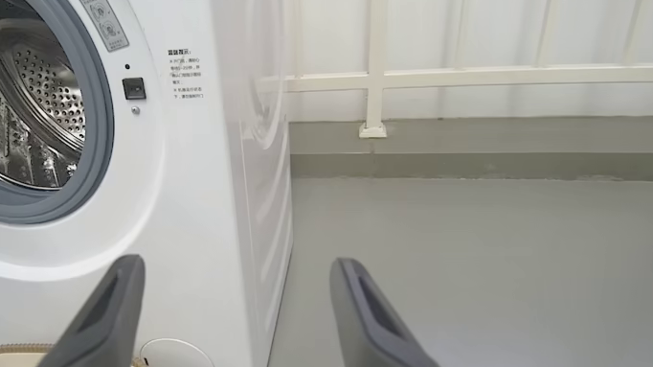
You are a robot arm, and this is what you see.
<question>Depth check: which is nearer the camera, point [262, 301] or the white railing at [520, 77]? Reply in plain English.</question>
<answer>Should be point [262, 301].</answer>
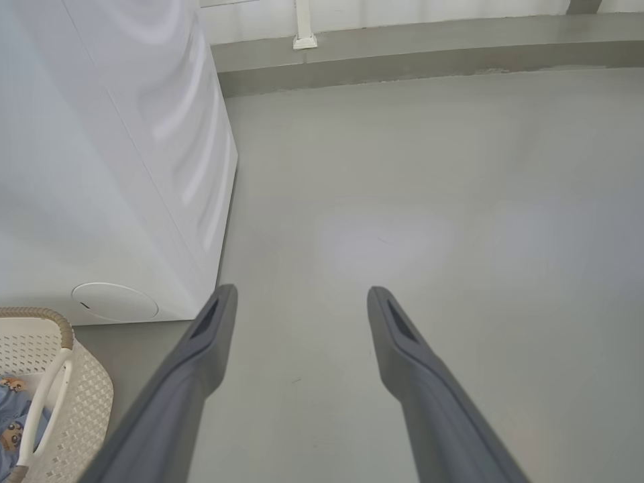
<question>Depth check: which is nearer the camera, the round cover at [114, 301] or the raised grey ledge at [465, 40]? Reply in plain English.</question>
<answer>Should be the round cover.</answer>
